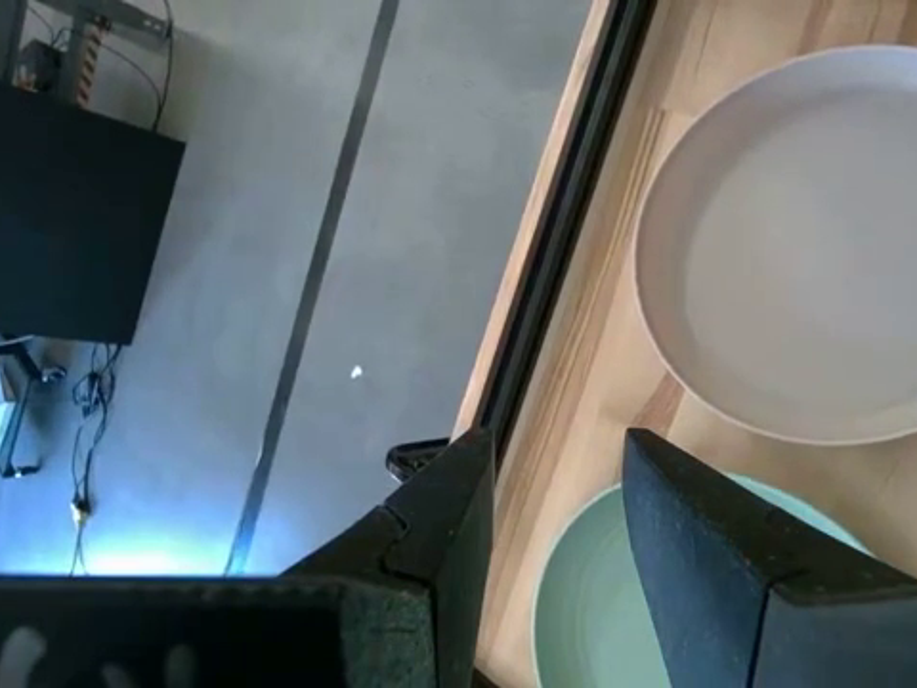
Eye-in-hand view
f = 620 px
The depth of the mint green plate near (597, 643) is 35 centimetres.
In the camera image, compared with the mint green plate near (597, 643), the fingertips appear higher.
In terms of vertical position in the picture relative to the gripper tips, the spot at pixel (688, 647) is further down.
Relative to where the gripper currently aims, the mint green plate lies 4 centimetres to the right and 22 centimetres down.
